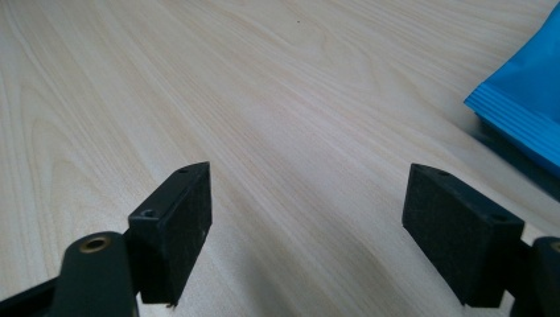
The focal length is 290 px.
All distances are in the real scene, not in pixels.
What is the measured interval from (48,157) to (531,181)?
0.811 feet

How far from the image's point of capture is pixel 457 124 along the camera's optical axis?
152mm

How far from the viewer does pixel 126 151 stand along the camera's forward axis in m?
0.158

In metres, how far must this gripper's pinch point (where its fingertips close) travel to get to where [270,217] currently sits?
0.030

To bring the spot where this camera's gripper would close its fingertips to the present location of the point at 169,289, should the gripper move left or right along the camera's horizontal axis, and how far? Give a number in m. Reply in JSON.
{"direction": "left", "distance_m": 0.035}

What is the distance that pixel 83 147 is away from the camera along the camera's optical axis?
0.531ft

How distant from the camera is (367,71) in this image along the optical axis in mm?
179

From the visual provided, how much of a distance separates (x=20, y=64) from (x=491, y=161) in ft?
1.016

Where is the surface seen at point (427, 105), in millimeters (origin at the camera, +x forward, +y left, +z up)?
(161, -83, 30)

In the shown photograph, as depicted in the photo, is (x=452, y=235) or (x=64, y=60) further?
(x=64, y=60)

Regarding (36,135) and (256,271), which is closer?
(256,271)

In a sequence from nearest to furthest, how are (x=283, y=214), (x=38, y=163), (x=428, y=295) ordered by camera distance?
(x=428, y=295) → (x=283, y=214) → (x=38, y=163)

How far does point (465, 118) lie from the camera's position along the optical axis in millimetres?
154

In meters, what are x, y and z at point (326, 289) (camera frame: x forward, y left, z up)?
(0.112, -0.019, -0.052)

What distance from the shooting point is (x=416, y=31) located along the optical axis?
19.7cm

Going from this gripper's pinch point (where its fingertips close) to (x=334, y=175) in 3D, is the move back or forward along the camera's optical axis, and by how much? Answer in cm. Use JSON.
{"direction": "forward", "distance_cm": 2.8}

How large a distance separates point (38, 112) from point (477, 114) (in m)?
0.249

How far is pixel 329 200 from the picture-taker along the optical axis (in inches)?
5.25

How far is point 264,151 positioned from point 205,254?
0.191 ft

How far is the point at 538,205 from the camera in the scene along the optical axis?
12.5 centimetres

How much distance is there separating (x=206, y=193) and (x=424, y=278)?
0.090m

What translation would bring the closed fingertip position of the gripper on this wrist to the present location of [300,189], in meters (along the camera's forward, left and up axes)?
(0.025, -0.001, -0.008)

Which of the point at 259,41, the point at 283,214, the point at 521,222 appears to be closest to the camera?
the point at 521,222

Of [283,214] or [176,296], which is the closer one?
[176,296]

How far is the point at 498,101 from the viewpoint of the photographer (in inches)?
4.91

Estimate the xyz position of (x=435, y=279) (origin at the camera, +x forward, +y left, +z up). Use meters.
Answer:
(0.112, -0.061, -0.047)
